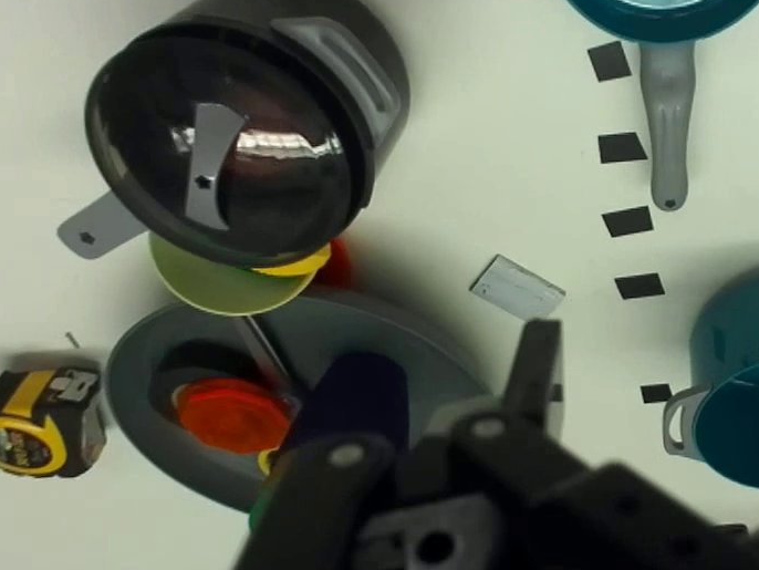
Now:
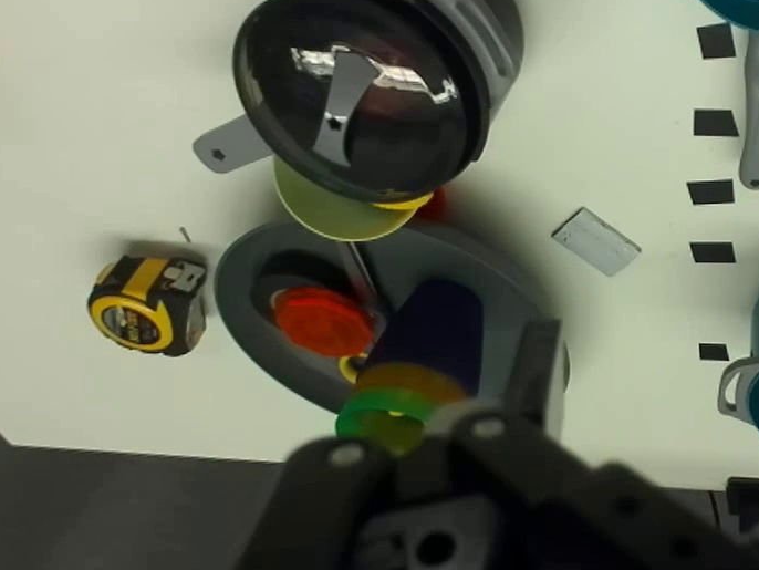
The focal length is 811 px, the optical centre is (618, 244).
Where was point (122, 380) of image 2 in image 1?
[12, 513]
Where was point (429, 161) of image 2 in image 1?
[314, 212]
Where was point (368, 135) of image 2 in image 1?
[243, 191]
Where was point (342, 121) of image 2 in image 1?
[211, 178]
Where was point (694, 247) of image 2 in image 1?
[619, 283]
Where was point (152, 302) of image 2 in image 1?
[38, 419]
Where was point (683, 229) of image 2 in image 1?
[605, 265]
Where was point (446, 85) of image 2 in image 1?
[325, 136]
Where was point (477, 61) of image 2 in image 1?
[351, 97]
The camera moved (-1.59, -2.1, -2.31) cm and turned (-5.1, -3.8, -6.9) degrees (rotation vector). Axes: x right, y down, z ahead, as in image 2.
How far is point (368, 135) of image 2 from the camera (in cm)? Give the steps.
Same point in image 1: (243, 191)
Lens distortion: small
With the camera's turn undone = (243, 191) rotated by (5.1, 3.8, 6.9) degrees = (315, 80)
Disparity in y = 80 - 135 = -55 px
Pixels from centre = 80 - 244 = -164 px
Depth = (focal length × move down - pixels from centre × move ahead) / disparity = (811 × (-2.1) - (-164) × (-2.31)) / (-55) = (-1703.1 - 378.84) / (-55) = -2081.94 / (-55) = 37.9 cm
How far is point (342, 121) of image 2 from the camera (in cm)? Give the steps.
Same point in image 1: (211, 178)
Lens distortion: small
With the camera's turn undone = (211, 178) rotated by (5.1, 3.8, 6.9) degrees = (286, 63)
Disparity in y = 63 - 121 = -58 px
Pixels from centre = 63 - 244 = -181 px
Depth = (focal length × move down - pixels from centre × move ahead) / disparity = (811 × (-2.1) - (-181) × (-2.31)) / (-58) = (-1703.1 - 418.11) / (-58) = -2121.21 / (-58) = 36.6 cm
